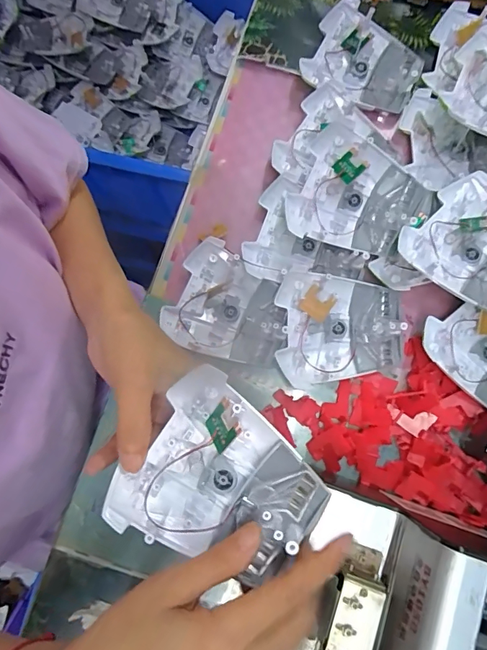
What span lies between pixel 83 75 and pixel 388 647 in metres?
0.818

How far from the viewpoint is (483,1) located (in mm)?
418

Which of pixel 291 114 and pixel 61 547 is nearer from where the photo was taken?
pixel 61 547

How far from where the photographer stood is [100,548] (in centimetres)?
35.2

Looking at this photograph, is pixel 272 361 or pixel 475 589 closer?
pixel 475 589

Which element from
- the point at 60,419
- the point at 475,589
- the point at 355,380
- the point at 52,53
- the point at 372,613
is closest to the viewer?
the point at 475,589

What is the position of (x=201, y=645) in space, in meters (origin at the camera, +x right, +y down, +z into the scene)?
(-0.019, 0.142, 0.186)

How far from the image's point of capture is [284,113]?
1.390 ft

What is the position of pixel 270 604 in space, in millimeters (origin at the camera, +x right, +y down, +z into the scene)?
(13, 130, 194)

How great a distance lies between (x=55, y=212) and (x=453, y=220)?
1.092 feet

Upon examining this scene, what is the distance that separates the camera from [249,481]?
0.246 metres

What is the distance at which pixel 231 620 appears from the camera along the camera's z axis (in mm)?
191

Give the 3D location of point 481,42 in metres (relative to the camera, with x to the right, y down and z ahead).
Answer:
(0.216, -0.256, 0.379)

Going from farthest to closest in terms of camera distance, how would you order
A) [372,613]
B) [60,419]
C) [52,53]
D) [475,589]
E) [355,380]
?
[52,53] > [355,380] > [60,419] > [372,613] > [475,589]

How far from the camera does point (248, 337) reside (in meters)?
0.372

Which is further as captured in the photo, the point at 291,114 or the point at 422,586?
the point at 291,114

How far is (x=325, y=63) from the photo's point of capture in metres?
0.410

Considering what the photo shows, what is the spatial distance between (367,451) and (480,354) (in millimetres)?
129

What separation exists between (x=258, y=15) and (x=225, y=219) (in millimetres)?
235

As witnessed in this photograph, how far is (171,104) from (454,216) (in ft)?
1.697

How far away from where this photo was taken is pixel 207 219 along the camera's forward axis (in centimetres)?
40.1

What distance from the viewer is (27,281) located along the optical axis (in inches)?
10.63

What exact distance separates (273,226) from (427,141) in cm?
16.9
